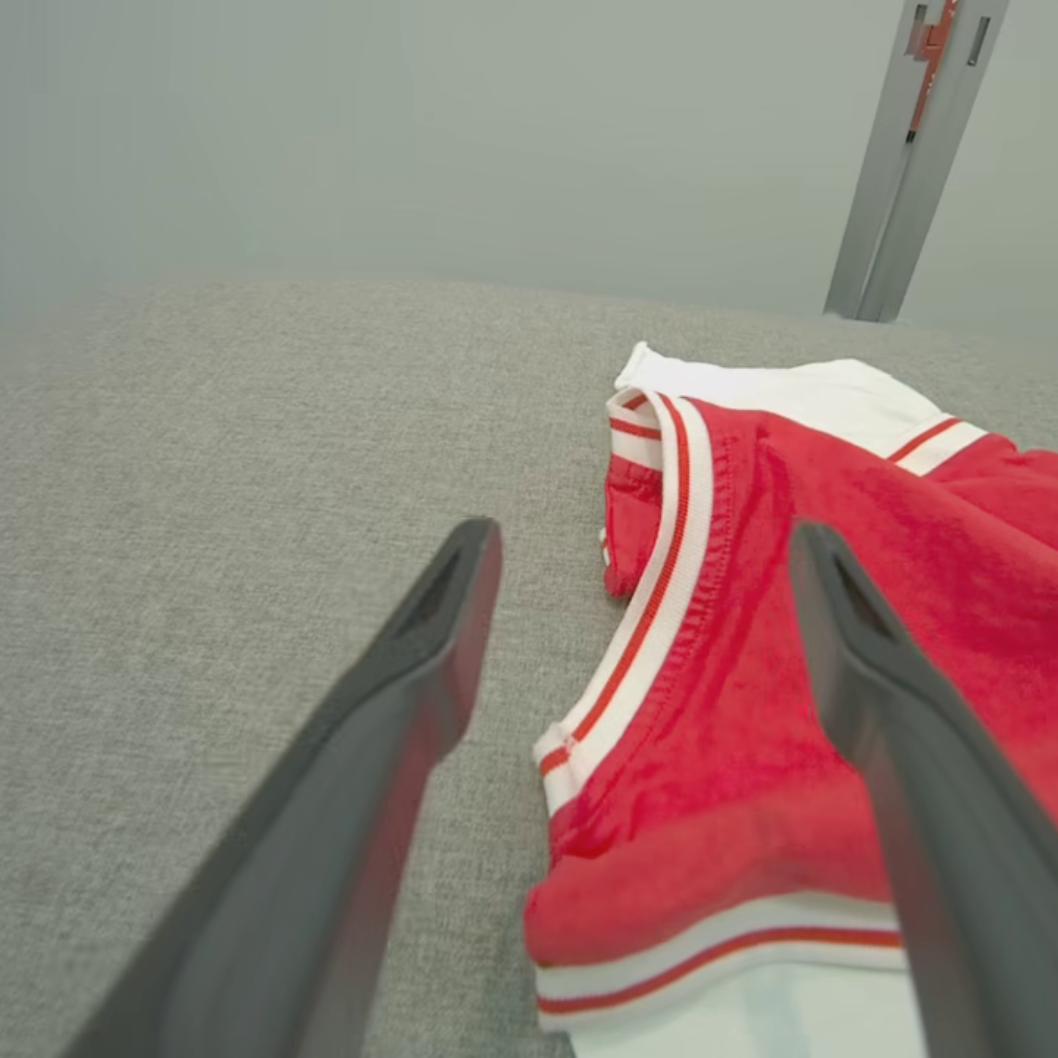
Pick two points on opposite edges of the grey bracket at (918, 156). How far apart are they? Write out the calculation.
Actual size ≈ 7.4 cm
Endpoints: (870, 140), (949, 167)
Apparent size = √((949 − 870)² + (167 − 140)²) = 83 px
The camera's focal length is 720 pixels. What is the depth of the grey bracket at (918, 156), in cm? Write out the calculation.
Depth = focal length × actual size / apparent size = 720 × 7.4 / 83 = 64.2 cm
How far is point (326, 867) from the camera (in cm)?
6.2
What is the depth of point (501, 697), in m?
0.190
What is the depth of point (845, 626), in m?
0.084
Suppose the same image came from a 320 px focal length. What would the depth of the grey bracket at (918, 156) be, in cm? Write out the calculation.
Depth = focal length × actual size / apparent size = 320 × 7.4 / 83 = 28.5 cm
